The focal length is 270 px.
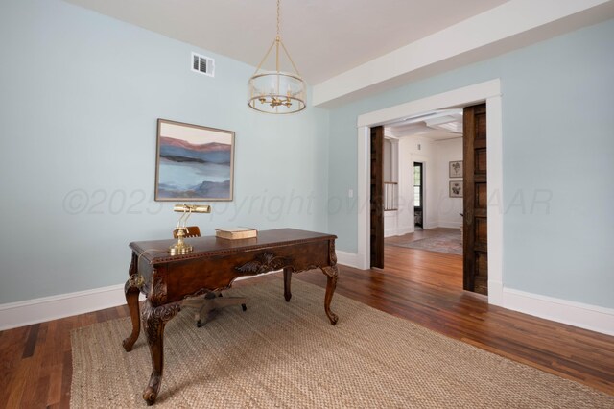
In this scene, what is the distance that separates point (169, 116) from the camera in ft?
10.5

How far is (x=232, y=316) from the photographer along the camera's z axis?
8.41 ft

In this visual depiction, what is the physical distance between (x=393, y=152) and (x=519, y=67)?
17.0ft

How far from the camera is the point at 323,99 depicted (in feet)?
14.8

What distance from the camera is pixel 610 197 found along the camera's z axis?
2312 millimetres

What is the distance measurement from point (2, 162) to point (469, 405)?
151 inches

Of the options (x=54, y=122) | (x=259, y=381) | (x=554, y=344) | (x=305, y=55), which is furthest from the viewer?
(x=305, y=55)

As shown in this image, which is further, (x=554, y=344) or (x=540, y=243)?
(x=540, y=243)

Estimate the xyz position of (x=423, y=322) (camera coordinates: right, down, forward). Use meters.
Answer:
(1.06, 1.06, 2.46)

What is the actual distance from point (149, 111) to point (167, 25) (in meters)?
0.95

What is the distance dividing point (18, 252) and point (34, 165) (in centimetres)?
78

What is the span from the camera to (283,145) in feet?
14.2

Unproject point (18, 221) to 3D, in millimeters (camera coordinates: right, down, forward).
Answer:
(-2536, 148, 2393)

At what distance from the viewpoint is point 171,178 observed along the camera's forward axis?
10.5ft

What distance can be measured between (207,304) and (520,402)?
2.26m

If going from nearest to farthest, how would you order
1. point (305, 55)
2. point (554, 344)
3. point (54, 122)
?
point (554, 344) → point (54, 122) → point (305, 55)

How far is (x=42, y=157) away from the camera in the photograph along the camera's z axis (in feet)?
8.16

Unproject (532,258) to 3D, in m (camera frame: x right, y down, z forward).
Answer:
(2.24, 0.54, 2.70)

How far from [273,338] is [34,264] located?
2.29 m

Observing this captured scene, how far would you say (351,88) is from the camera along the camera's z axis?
4039 mm

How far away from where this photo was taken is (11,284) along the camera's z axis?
7.75 ft

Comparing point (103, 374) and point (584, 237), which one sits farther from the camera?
point (584, 237)

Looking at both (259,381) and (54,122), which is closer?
(259,381)
